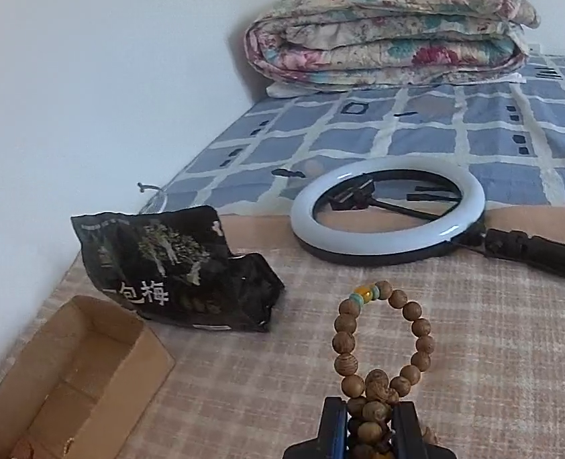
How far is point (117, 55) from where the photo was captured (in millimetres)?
753

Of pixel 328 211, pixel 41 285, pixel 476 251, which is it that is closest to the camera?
pixel 476 251

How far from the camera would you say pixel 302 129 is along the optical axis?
907 millimetres

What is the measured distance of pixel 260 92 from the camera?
124.3 centimetres

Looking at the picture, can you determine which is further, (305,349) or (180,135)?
(180,135)

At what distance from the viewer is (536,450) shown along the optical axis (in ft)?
0.750

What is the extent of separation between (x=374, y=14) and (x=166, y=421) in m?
0.982

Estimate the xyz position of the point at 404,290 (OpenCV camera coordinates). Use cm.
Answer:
(12.5, 6.2, 40.9)

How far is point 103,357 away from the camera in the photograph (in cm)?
44.9

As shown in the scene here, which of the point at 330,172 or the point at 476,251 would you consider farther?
the point at 330,172

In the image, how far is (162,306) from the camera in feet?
1.494

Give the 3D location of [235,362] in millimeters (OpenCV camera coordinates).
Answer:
(-49, 130, 397)

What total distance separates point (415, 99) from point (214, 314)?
0.734 meters

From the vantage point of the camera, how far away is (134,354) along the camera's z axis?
0.362 m

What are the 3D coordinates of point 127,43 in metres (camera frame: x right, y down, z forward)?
(-0.339, -0.399, 0.770)

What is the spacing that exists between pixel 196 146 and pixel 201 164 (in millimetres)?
103

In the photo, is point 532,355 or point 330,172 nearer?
point 532,355

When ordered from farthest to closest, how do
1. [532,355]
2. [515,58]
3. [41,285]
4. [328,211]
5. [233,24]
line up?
[233,24] → [515,58] → [41,285] → [328,211] → [532,355]

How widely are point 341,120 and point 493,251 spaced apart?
22.27 inches

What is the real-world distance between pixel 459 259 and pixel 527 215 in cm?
12.0

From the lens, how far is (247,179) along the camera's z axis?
75.9 centimetres

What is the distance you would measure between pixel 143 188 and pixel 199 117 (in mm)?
260

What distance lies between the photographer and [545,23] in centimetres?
110.3
